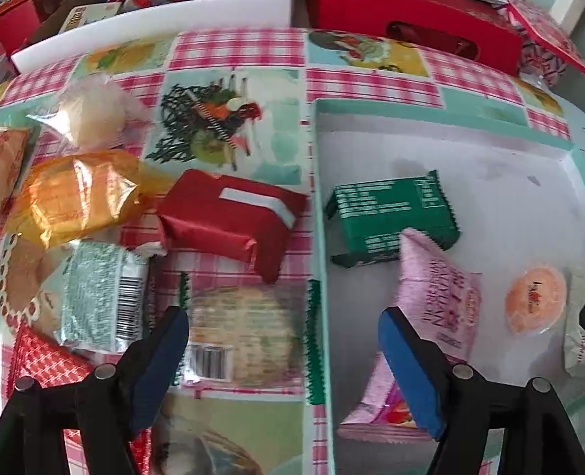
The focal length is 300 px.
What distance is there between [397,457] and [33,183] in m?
0.264

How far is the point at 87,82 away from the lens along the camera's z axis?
16.3 cm

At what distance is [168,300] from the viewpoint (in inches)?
6.34

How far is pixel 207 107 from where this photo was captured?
0.216m

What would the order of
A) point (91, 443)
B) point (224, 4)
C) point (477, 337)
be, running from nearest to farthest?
point (91, 443) → point (477, 337) → point (224, 4)

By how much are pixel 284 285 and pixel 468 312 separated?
0.100 m

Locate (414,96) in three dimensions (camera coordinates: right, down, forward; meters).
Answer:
(0.108, -0.123, 0.229)

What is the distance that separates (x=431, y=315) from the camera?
12.5 cm

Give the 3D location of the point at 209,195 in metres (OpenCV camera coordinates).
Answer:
(-0.045, -0.023, 0.160)

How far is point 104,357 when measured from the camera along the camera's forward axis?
0.142 meters

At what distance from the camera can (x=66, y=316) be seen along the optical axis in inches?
4.94

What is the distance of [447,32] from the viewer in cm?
30.5

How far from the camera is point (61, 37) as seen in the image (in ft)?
0.765

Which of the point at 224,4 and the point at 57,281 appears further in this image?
the point at 224,4

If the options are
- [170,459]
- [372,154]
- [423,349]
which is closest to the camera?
[423,349]

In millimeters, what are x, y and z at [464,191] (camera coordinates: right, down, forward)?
(129, -34, 198)

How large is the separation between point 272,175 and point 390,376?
14.2 cm

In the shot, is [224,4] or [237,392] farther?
[224,4]

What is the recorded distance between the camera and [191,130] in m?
0.209

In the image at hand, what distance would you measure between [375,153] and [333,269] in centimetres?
9.4

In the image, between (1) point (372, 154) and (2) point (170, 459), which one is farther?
(1) point (372, 154)

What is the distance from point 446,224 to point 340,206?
0.065 m

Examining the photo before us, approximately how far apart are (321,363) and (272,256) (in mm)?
62
